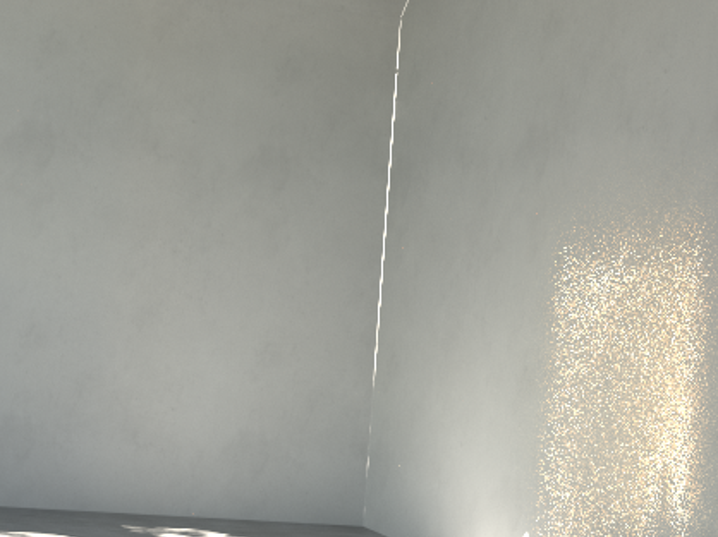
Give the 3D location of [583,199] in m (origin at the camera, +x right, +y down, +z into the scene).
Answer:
(0.75, -0.23, 5.33)

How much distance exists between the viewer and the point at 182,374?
6.71m

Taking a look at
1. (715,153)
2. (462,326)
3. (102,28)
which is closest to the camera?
(715,153)

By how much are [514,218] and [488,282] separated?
0.99 feet

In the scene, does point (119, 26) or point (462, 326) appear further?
point (119, 26)

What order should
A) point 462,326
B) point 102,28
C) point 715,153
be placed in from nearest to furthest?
point 715,153 < point 462,326 < point 102,28

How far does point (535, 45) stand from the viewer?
19.0ft

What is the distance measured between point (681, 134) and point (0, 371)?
3.13m

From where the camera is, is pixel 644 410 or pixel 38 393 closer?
pixel 644 410

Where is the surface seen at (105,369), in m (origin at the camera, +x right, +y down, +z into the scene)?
(-1.13, 0.45, 6.59)

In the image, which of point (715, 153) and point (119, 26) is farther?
point (119, 26)

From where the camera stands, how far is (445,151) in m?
6.48

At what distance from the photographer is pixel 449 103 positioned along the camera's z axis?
6488 mm

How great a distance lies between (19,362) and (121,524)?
2.78ft

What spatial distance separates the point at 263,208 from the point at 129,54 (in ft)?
3.00

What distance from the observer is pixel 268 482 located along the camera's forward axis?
22.5ft

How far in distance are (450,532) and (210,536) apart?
98 centimetres

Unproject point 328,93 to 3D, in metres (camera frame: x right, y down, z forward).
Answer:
(-0.14, -0.80, 6.97)

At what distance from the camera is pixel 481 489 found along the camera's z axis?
5862mm

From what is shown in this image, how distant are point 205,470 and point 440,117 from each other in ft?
6.17

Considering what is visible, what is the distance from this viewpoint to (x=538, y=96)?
225 inches

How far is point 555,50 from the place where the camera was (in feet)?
18.4

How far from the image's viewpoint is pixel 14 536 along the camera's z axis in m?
5.62
